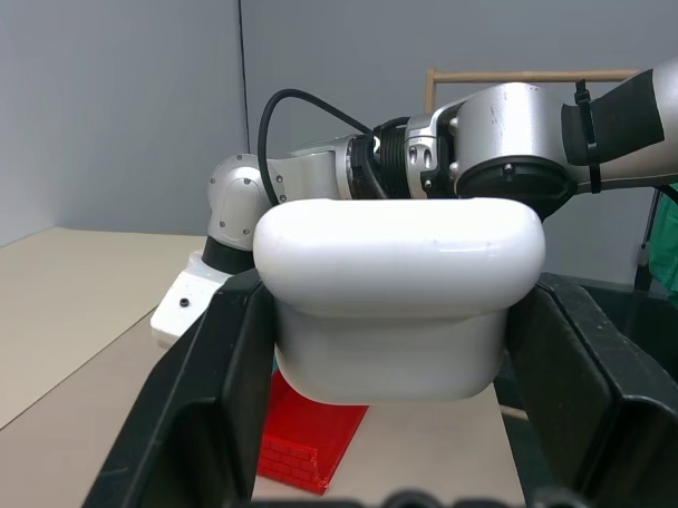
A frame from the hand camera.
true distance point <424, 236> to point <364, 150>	0.228m.
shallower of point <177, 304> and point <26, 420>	Point <177, 304>.
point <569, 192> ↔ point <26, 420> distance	0.415m.
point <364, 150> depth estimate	0.291m.
